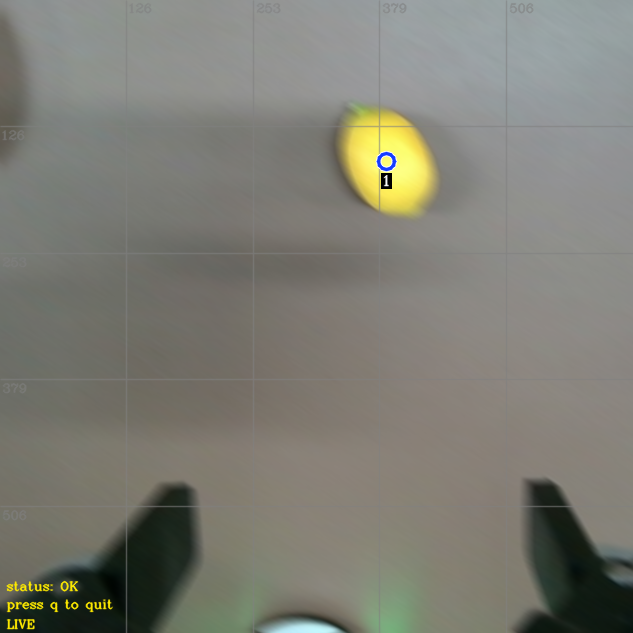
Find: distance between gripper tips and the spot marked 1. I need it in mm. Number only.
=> 267
